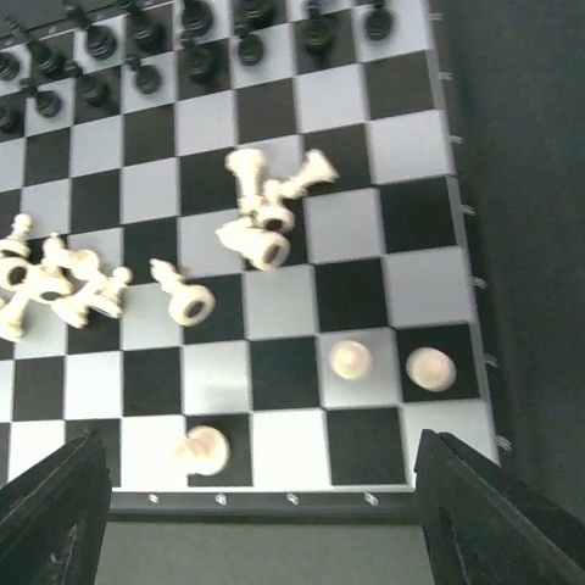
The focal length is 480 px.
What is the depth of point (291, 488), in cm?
19.8
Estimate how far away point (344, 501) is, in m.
0.19
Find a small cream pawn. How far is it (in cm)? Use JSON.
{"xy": [202, 450], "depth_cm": 20.3}
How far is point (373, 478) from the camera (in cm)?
19.1
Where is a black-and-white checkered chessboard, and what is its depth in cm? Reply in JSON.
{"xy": [129, 179], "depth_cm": 24.8}
